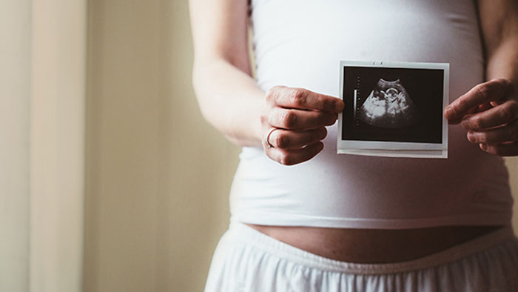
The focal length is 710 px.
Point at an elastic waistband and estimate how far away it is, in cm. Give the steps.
Location: (368, 268)
Opposite edges: (230, 235), (516, 239)
Size in the image = sqrt((516 - 230)^2 + (239 - 235)^2) = 286 px
Real size: about 30.6 cm
Distance from the camera = focal length * real size / size in the image = 710 * 30.6 / 286 = 76.0 cm
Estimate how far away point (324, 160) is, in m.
0.759
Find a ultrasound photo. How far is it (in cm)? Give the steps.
Location: (394, 110)
Opposite edges: (346, 107), (442, 111)
Size in the image = sqrt((442 - 346)^2 + (111 - 107)^2) = 96 px
Real size: about 9.8 cm
Distance from the camera = focal length * real size / size in the image = 710 * 9.8 / 96 = 72.5 cm
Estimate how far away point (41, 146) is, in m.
0.918
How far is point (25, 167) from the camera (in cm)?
87.4
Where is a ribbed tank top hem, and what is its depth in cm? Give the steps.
Location: (371, 222)
Opposite edges: (231, 220), (510, 220)
Size in the image = 510 - 231 = 279 px
Real size: about 30.0 cm
Distance from the camera = focal length * real size / size in the image = 710 * 30.0 / 279 = 76.3 cm
